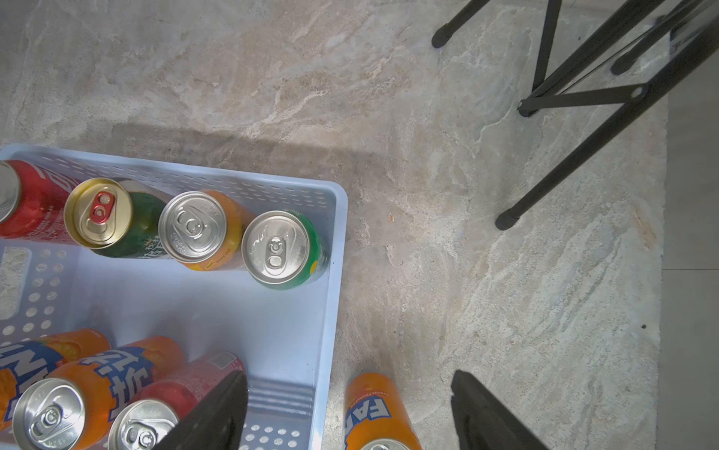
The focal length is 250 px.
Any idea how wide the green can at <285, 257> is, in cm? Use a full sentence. The real-world width of the green can at <285, 257> is close to 6.1 cm.
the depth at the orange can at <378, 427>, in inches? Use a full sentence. From where the picture was taken, the orange can at <378, 427> is about 8.1 in away.
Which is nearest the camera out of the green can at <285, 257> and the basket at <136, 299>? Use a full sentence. Of the green can at <285, 257> and the basket at <136, 299>, the shallower in depth is the green can.
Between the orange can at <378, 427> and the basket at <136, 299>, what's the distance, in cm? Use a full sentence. The straight-line distance between the orange can at <378, 427> and the basket at <136, 299> is 31.3 cm.
